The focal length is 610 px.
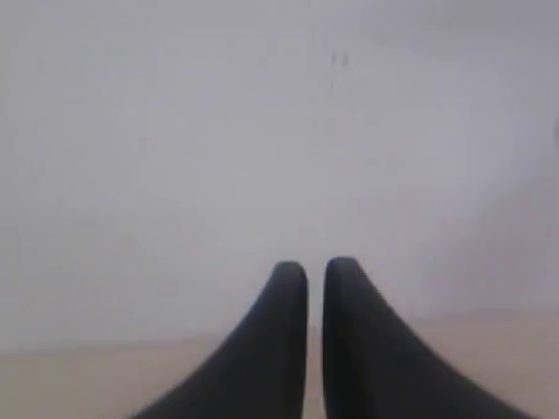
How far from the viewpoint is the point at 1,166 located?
551mm

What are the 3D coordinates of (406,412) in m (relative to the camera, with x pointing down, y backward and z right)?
(0.021, -0.066, 0.013)

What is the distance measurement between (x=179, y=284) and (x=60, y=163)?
6.57 inches

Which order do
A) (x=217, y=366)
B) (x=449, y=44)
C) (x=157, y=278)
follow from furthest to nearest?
(x=157, y=278) > (x=449, y=44) > (x=217, y=366)

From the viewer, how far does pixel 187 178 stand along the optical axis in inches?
22.10

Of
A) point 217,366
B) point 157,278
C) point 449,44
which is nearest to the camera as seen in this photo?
point 217,366

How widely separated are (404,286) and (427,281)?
0.077 feet

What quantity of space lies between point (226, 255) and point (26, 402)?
24.5 centimetres

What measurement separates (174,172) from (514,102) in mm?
308

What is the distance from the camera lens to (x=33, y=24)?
1.581 feet

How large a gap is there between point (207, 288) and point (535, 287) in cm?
33.8

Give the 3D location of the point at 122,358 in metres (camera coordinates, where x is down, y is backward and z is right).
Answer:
(0.158, -0.680, -0.166)

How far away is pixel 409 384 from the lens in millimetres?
73

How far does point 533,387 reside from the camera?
589 mm

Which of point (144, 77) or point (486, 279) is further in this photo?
point (486, 279)

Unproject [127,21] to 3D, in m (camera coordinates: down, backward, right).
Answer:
(-0.147, -0.482, -0.119)

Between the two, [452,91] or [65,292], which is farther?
[65,292]

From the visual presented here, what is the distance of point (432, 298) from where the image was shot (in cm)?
64.3

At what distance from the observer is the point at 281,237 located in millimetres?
597

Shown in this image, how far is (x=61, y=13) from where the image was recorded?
478 millimetres

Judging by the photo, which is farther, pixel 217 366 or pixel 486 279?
pixel 486 279

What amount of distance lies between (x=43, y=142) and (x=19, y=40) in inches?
3.56

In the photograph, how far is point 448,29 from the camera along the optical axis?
1.600 ft
